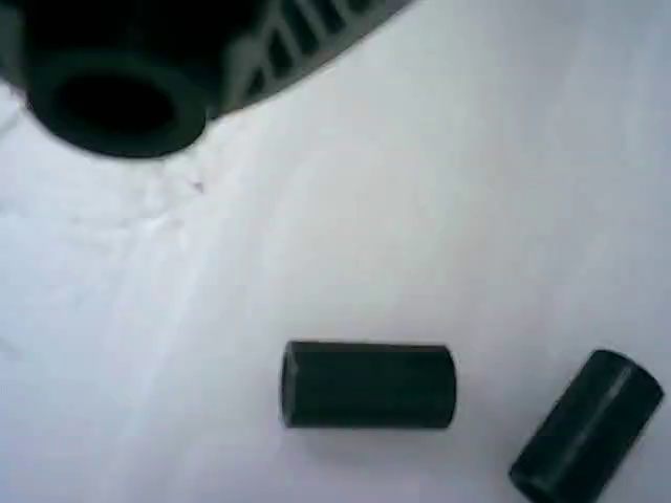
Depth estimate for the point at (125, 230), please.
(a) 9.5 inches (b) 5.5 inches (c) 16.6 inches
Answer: (a)
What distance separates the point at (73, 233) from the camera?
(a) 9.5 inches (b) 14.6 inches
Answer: (a)
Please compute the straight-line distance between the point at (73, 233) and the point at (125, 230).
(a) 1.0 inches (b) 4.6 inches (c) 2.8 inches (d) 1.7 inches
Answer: (a)
